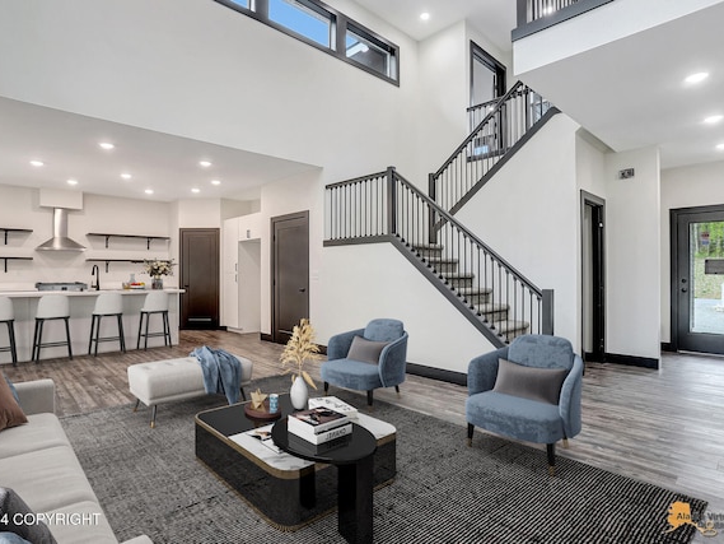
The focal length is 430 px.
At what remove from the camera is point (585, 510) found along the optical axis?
2449 mm

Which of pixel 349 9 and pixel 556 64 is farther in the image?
pixel 349 9

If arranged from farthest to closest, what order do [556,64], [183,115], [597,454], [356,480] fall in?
[183,115] → [556,64] → [597,454] → [356,480]

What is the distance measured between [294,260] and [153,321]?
271 centimetres

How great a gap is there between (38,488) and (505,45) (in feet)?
34.0

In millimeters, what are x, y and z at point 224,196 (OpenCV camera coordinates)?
(-3159, -1730, 9937)

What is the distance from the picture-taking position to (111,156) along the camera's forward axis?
248 inches

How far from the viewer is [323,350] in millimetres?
7156

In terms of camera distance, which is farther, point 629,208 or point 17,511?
point 629,208

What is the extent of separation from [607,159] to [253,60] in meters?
5.46

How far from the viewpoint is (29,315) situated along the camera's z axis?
6526mm

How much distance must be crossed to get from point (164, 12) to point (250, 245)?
16.8 feet

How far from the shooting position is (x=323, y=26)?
285 inches

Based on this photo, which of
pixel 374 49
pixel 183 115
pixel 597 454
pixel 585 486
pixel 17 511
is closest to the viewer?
pixel 17 511

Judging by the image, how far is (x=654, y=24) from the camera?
10.6ft

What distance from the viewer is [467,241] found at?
22.7 ft

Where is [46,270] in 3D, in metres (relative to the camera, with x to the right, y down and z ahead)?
(-6.29, -0.03, 8.66)

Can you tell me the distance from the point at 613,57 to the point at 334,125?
445 centimetres

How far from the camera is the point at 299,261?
7.68 metres

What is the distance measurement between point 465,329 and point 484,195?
8.01 feet

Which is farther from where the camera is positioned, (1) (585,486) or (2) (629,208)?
(2) (629,208)

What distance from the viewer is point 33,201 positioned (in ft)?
27.8

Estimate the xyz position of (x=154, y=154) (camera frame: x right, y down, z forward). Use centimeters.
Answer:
(-299, -169, 624)
